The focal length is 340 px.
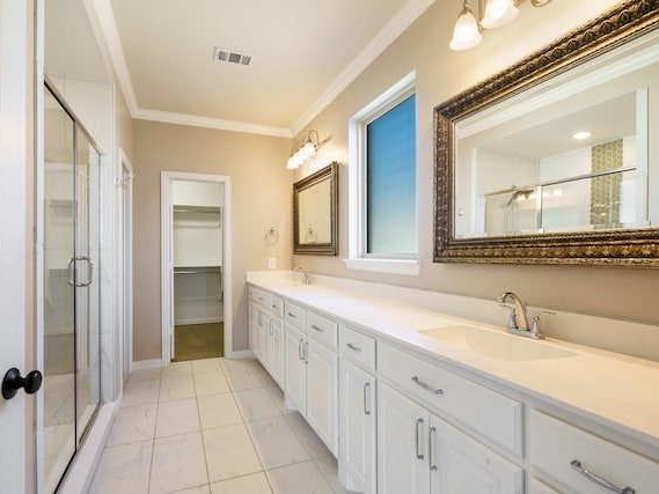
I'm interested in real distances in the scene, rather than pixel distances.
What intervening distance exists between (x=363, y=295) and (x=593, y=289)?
4.85 feet

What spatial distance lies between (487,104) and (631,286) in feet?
3.14

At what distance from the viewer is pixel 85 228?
7.18 ft

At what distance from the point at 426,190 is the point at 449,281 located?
545 millimetres

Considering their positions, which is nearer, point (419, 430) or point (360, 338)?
point (419, 430)

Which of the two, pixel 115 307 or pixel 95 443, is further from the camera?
pixel 115 307

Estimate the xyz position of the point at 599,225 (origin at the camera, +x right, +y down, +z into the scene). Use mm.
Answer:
(921, -75, 1188)

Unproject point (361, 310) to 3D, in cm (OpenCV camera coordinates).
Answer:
(18, 36, 192)

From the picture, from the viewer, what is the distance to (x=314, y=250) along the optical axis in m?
3.35

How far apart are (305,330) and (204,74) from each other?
2235 mm

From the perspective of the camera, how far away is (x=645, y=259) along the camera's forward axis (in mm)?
1057

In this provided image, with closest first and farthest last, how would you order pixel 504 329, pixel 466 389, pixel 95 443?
pixel 466 389 → pixel 504 329 → pixel 95 443

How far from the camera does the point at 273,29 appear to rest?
2.23 m

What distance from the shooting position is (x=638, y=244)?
1.08 metres

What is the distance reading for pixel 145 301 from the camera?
342 cm

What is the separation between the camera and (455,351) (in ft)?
3.72

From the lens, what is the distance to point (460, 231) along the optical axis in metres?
1.74

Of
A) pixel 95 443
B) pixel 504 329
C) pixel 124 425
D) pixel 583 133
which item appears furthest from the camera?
pixel 124 425

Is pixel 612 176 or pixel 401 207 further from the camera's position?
pixel 401 207

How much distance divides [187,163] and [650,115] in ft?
11.9

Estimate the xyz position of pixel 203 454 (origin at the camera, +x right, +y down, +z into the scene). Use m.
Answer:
(-0.77, 1.26, 2.01)

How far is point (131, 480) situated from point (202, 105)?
3.11 metres

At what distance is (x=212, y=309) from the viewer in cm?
554
